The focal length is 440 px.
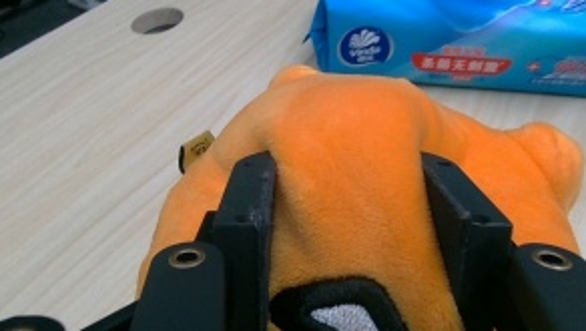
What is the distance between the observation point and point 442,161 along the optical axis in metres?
0.108

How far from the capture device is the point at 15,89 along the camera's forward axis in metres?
0.354

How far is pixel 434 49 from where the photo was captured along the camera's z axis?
273 millimetres

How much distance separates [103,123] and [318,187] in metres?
0.261

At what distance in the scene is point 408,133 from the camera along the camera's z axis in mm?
116

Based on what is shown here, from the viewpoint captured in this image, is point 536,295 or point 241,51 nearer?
point 536,295

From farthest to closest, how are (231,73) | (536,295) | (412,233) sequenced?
(231,73), (412,233), (536,295)

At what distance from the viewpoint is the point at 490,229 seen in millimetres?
75

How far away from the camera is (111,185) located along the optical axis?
10.61 inches

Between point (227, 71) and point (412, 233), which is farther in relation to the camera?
point (227, 71)

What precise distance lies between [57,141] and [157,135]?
7.2 centimetres

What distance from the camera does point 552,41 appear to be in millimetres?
251

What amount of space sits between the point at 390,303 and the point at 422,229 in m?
0.017

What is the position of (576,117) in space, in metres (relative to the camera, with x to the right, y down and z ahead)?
(0.179, -0.030, 0.268)

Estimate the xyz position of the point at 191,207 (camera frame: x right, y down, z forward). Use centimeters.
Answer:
(-2.6, 1.1, 11.4)

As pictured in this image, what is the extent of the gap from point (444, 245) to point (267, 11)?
356mm

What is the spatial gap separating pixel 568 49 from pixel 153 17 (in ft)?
1.137

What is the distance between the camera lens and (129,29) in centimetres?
40.5

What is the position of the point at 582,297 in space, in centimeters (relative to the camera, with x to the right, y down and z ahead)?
(4.0, 1.8, 5.9)

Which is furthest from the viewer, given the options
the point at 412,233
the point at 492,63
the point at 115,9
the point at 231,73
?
the point at 115,9

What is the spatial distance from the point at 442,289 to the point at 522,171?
78mm

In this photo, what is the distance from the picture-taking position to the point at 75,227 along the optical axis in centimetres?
25.0

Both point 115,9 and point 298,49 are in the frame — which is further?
point 115,9
